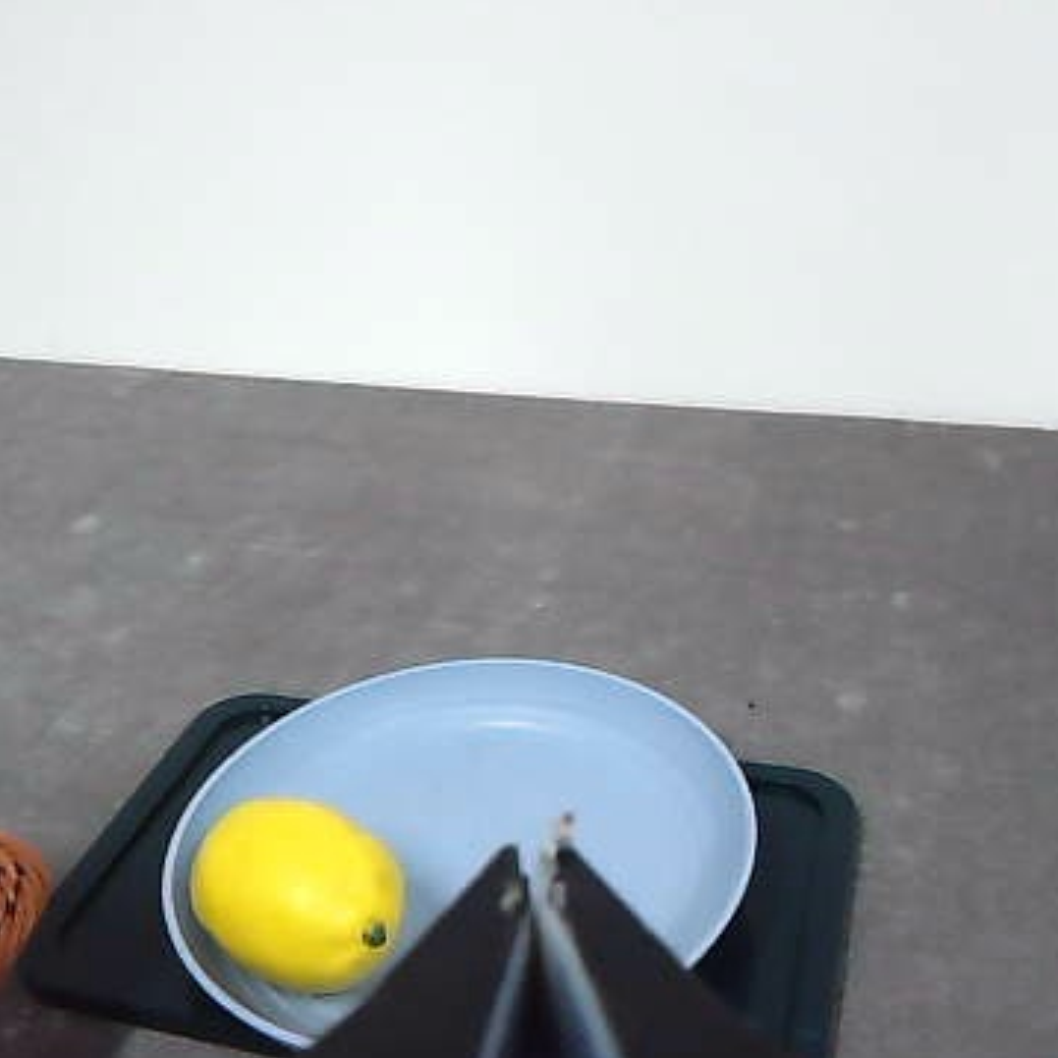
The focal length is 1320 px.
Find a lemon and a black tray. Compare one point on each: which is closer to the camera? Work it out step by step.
Lemon: pixel (299, 891), depth ~ 39.5 cm
Black tray: pixel (104, 959), depth ~ 44.3 cm
Depths: 39.5 < 44.3
Answer: lemon
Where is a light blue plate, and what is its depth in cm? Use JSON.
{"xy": [458, 761], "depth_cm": 51.0}
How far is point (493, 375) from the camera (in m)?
0.826
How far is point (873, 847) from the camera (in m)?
0.479
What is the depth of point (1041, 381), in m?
0.738
